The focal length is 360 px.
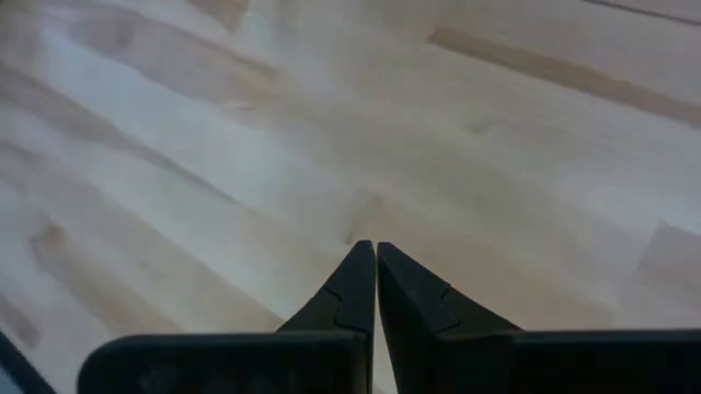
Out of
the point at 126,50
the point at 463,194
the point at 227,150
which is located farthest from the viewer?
the point at 126,50

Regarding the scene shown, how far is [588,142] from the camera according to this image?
169mm

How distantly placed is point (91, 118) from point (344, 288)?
300 millimetres

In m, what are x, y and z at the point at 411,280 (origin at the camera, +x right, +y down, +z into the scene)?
(0.014, 0.019, 0.078)

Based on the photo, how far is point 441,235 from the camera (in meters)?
0.19

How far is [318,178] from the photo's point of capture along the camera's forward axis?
0.697ft

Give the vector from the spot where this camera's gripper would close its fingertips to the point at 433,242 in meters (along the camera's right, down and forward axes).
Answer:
(0.034, 0.006, 0.078)

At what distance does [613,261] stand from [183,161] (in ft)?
0.84

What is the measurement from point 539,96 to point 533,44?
28 mm

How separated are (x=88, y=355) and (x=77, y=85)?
21.2 cm

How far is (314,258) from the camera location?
0.21m

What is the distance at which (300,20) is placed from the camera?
230 millimetres

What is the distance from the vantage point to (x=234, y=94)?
9.41 inches

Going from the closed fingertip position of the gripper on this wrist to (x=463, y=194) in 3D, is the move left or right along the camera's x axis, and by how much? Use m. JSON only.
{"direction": "right", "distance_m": 0.049}

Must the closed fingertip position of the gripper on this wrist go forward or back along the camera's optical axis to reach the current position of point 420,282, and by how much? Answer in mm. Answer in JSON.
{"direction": "back", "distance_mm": 32}

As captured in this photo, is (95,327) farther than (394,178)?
Yes

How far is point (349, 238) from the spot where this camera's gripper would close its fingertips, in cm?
9.4

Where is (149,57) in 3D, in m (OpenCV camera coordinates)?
(-0.151, -0.105, 0.269)

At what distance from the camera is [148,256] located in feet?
0.81

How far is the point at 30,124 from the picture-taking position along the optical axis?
0.30 metres

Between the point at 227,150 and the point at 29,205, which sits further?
the point at 29,205

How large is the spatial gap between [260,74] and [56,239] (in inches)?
8.21

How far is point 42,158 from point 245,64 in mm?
202

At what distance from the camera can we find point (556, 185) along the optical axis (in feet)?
0.56

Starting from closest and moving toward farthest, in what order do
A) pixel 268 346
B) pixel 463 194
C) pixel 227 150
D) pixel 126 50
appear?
pixel 268 346 < pixel 463 194 < pixel 227 150 < pixel 126 50

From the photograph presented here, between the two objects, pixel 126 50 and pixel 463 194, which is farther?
pixel 126 50

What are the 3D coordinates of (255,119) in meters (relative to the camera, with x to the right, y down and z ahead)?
(-0.060, -0.049, 0.231)
